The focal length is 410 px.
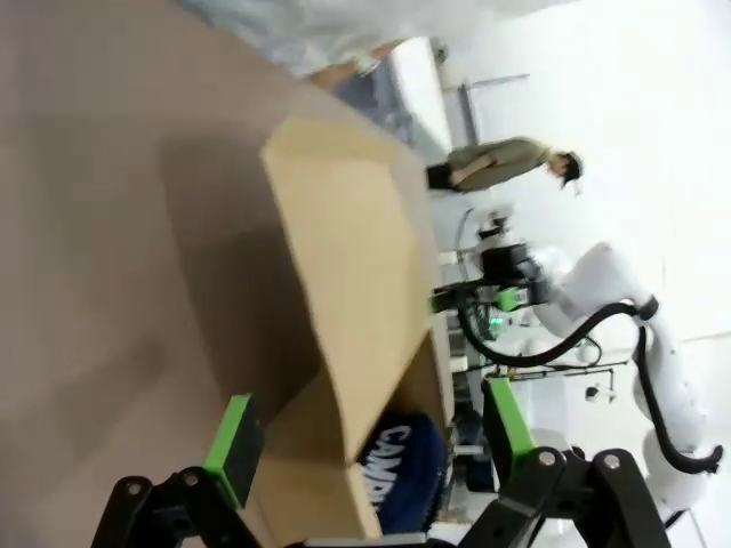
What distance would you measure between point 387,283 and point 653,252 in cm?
414.5

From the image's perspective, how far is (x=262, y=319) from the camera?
30.3 cm

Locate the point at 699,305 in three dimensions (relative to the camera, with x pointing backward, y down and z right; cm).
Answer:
(-316.6, 25.1, 331.3)

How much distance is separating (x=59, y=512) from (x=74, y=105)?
0.652 feet

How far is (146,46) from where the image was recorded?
0.687 feet

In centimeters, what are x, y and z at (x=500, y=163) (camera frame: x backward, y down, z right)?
(-252.0, -75.4, 87.3)

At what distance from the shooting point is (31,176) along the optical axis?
0.465 feet

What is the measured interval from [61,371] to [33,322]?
2.6cm

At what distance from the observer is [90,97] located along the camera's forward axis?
6.79 inches

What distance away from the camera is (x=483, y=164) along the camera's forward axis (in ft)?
8.407

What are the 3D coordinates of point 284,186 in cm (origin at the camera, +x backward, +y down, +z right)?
(-20.5, -4.8, -4.1)

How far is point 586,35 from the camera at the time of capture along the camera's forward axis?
10.936 feet

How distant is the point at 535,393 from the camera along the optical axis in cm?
252.2

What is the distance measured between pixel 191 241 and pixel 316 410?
0.149m

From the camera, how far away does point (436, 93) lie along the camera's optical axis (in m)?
1.245

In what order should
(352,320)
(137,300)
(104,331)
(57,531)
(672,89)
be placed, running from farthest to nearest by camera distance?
(672,89)
(352,320)
(137,300)
(104,331)
(57,531)

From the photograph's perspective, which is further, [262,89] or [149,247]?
[262,89]

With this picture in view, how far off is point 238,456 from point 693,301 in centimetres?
451.2

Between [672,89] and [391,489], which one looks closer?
[391,489]

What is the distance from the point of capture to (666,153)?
126.07 inches

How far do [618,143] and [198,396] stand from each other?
431.4 cm

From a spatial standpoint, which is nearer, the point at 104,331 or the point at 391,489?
the point at 104,331

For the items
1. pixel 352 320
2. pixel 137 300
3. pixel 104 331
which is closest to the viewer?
pixel 104 331
